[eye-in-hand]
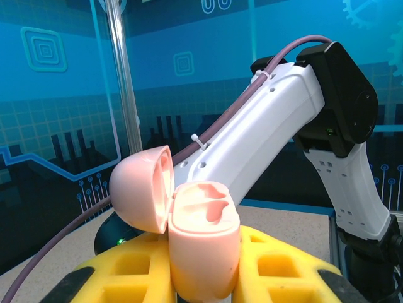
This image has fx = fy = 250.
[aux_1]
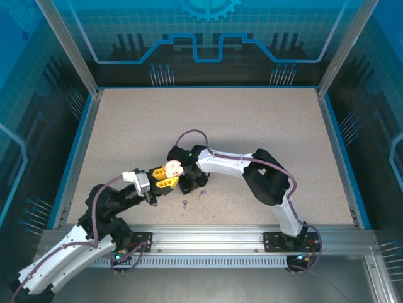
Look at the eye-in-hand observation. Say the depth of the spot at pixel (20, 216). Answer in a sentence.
From where the picture was taken, the spot at pixel (20, 216) is about 643 mm away.
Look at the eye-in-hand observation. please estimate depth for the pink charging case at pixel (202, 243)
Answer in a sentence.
The camera's distance to the pink charging case at pixel (202, 243) comes out to 59 mm.
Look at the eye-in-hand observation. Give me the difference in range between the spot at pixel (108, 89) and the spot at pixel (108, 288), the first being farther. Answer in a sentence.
Depth-wise, the spot at pixel (108, 89) exceeds the spot at pixel (108, 288) by 845 mm.
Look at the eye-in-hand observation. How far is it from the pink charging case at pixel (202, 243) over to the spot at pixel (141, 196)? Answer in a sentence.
Measured in 3D, the distance from the pink charging case at pixel (202, 243) to the spot at pixel (141, 196) is 19 mm.
